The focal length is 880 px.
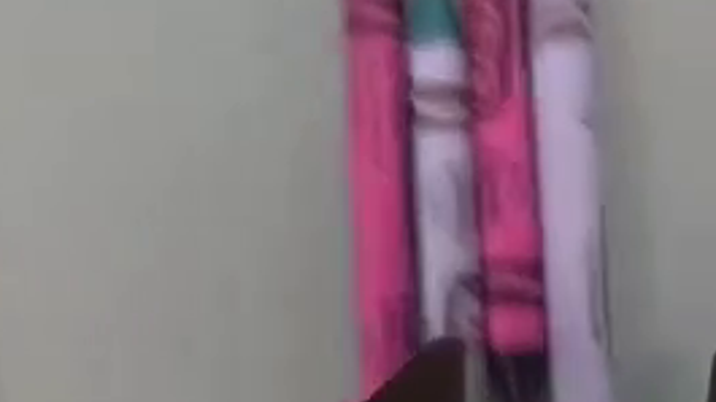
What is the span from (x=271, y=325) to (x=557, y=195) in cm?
4.5

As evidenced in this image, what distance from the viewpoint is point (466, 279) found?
119 millimetres

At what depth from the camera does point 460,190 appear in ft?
0.39

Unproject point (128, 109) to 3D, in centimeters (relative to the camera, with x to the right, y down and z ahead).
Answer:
(-3.3, -1.4, 13.8)

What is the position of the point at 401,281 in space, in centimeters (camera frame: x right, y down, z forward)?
(0.6, 1.1, 12.0)

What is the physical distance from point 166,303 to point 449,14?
5.9 centimetres

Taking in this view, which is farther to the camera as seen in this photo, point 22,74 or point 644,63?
point 22,74

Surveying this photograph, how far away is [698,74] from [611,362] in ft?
0.14

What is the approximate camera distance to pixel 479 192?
119mm

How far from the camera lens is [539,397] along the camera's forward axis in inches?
4.65

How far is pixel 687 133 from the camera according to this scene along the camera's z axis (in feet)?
0.38

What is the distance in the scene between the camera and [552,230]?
4.51 inches

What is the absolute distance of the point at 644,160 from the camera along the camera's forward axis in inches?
4.63

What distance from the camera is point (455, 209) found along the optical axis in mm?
119

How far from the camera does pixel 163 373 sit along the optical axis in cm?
13.2

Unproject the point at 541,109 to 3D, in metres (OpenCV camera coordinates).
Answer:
(0.025, -0.012, 0.116)

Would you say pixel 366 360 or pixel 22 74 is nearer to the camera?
pixel 366 360

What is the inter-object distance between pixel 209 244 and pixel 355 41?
0.120 ft

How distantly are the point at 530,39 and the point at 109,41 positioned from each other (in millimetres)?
64

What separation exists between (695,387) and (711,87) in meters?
0.04
